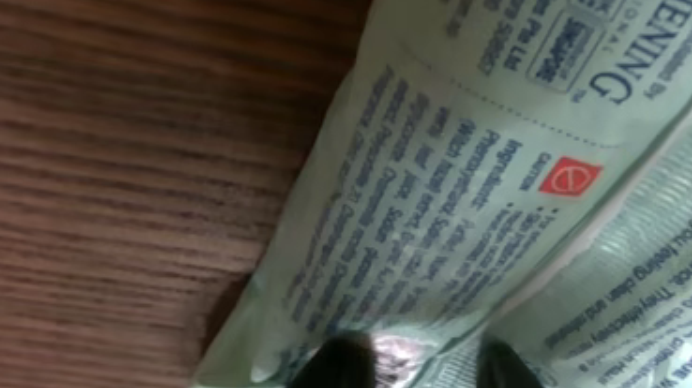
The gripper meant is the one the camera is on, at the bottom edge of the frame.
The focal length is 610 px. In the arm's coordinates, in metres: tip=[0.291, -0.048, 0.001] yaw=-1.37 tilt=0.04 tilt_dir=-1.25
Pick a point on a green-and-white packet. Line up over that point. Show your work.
Green-and-white packet: pixel (668, 135)
Spot straight below the gripper: (412, 372)
Error right in the image ≈ 0.029 m
Error up in the image ≈ 0.043 m
Image right, in the arm's axes = (cos(yaw), sin(yaw)) = (cos(-1.37), sin(-1.37)) = (0.199, -0.980)
Image up, in the arm's axes = (-sin(yaw), cos(yaw)) = (0.980, 0.199)
Move = error right · image right + error up · image up = 0.029 · (0.199, -0.980) + 0.043 · (0.980, 0.199) = (0.048, -0.020) m
New position = tip + move = (0.291, -0.048) + (0.048, -0.020) = (0.339, -0.068) m
Length of the move = √(0.048² + (-0.020)²) = 0.052 m
Already lined up (within 0.02 m)? 0.052 ≥ 0.02, so no
